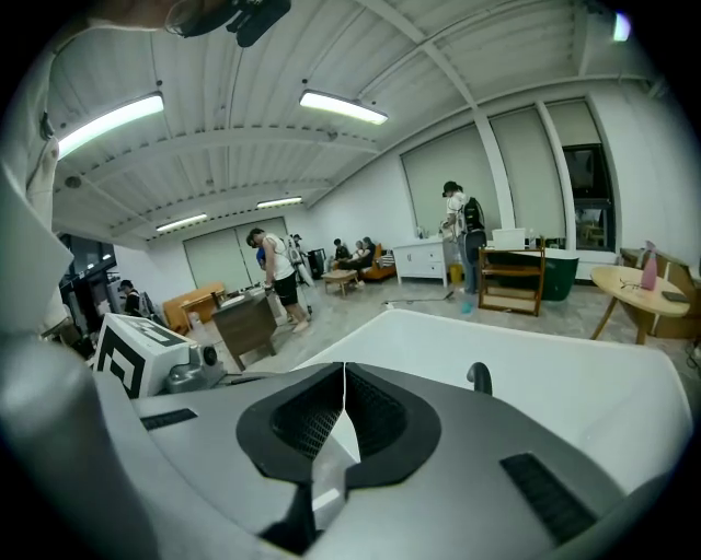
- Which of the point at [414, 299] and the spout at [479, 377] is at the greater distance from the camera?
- the point at [414, 299]
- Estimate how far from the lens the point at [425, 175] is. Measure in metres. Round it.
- 2.55 metres
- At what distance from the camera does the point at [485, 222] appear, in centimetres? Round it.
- 208 centimetres
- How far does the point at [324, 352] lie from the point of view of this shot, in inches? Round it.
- 30 inches
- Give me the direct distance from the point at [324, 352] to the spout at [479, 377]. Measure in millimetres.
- 693 millimetres
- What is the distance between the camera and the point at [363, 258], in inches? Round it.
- 142 inches
